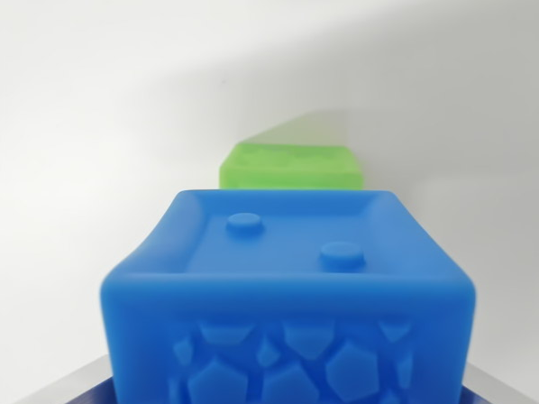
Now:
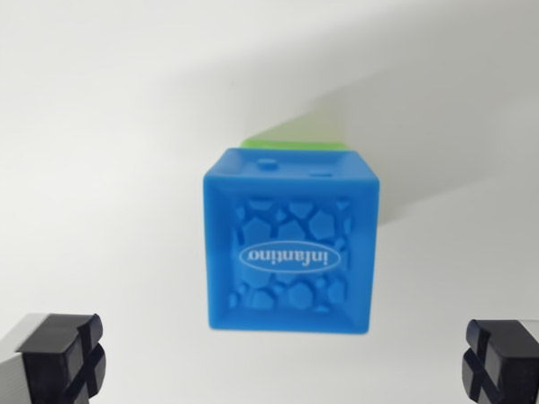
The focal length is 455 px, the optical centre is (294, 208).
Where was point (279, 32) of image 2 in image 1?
[274, 27]
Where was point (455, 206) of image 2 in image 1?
[465, 213]
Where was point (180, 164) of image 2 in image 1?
[169, 171]
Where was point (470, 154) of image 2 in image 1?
[481, 158]
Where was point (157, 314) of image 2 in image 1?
hidden
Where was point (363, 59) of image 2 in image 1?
[365, 56]
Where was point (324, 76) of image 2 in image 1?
[322, 75]
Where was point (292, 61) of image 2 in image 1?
[288, 59]
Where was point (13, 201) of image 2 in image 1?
out of view
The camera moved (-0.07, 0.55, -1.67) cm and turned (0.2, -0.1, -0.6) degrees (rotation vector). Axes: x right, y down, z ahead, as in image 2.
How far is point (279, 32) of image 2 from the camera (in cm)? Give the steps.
Match in image 1: (274, 27)
Lens distortion: small
With the camera's turn undone = (274, 27) rotated by (-0.2, 0.1, 0.6) degrees = (277, 29)
Shift in y = 29 − 32 = -3 px, too small to triangulate
Depth ≈ 22.3 cm
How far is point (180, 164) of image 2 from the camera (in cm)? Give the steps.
Match in image 1: (169, 171)
Lens distortion: small
With the camera's turn undone = (169, 171) rotated by (-0.2, 0.1, 0.6) degrees = (170, 171)
Shift in x = 170 − 180 = -10 px
Pixels from centre = 170 − 294 = -124 px
Depth = (focal length × move right − pixels from centre × move ahead) ÷ shift = (455 × (-0.07) − (-124) × (-1.67)) ÷ (-10) = (-31.85 − 207.08) ÷ (-10) = -238.93 ÷ (-10) = 23.9 cm
